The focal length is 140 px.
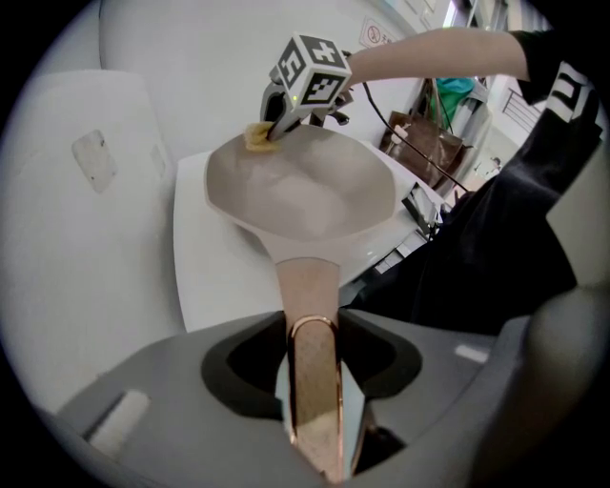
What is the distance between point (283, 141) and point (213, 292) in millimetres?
308

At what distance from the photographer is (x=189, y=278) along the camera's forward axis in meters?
0.133

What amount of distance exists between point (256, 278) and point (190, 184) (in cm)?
23.7

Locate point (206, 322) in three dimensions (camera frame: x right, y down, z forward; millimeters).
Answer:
(-99, 79, 114)

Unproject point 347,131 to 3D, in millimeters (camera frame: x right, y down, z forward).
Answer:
(161, -448, 479)

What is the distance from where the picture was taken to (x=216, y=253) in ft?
0.522

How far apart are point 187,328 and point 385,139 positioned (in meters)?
0.890

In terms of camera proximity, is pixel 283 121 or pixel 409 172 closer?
pixel 283 121

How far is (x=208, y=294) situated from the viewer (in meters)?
0.129

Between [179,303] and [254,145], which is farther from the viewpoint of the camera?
[254,145]

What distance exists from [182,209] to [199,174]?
0.341 ft

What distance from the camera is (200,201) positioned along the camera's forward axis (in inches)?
7.84

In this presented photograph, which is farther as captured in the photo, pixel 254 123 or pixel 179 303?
pixel 254 123

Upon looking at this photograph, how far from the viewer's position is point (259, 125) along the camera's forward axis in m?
0.217

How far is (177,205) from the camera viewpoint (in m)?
0.188

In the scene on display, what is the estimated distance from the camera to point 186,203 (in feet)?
0.634

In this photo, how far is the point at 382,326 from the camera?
0.060 meters
